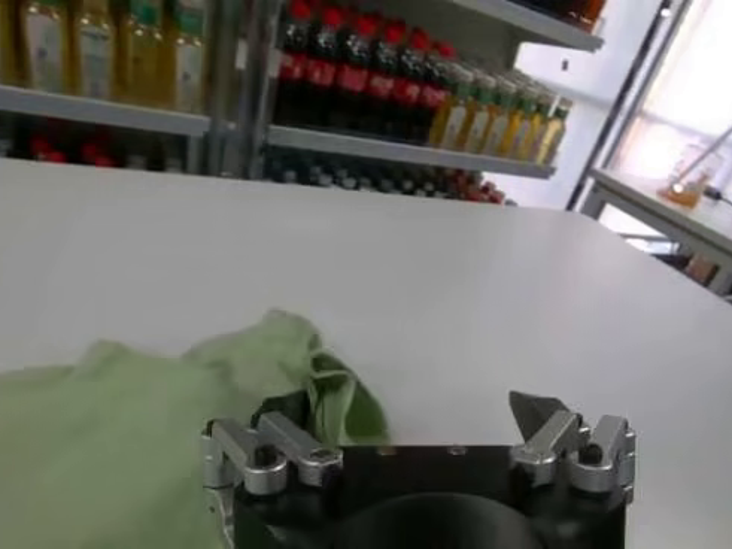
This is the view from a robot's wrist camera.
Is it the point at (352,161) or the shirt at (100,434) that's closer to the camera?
shirt at (100,434)
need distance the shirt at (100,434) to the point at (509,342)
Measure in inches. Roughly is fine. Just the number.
12
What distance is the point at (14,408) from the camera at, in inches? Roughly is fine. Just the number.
9
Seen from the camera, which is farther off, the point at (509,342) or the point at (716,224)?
point at (716,224)
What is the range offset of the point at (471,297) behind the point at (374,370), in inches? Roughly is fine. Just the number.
5
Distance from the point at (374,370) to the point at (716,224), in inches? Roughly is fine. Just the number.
44
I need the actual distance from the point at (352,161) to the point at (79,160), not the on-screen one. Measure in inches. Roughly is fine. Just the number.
27
